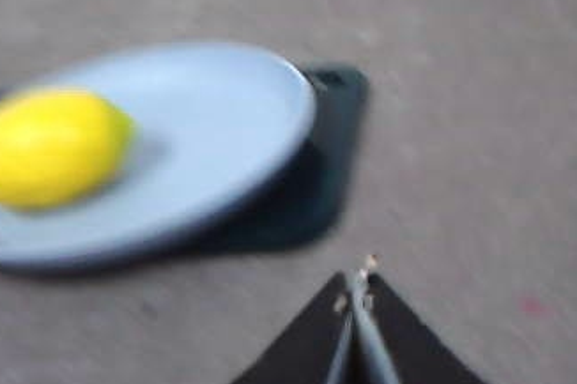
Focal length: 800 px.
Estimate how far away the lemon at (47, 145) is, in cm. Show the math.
Actual size ~ 5.6 cm
Endpoints: (47, 91), (47, 206)
Size in pixels = 206 - 91 = 115 px
Distance from the camera = focal length * actual size / size in pixels = 800 * 5.6 / 115 = 39.0 cm
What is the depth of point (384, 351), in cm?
10.0
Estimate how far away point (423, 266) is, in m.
0.339
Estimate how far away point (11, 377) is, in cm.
32.3
